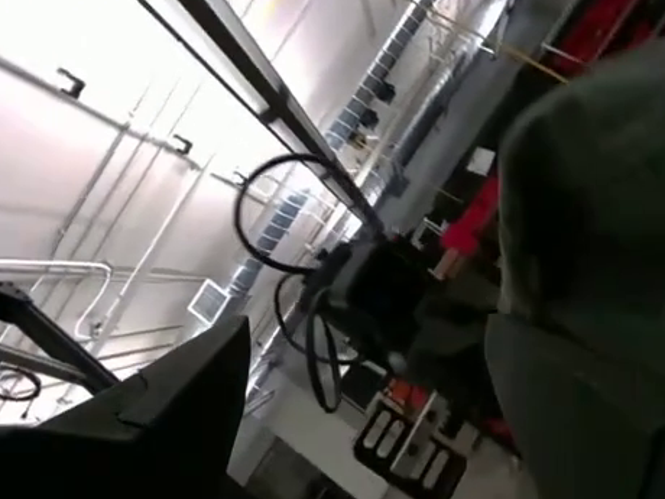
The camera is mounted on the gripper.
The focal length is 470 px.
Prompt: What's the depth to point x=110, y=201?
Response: roughly 2.90 m

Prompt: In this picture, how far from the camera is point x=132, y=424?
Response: roughly 0.06 m

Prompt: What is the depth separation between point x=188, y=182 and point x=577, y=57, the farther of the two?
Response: roughly 1.29 m

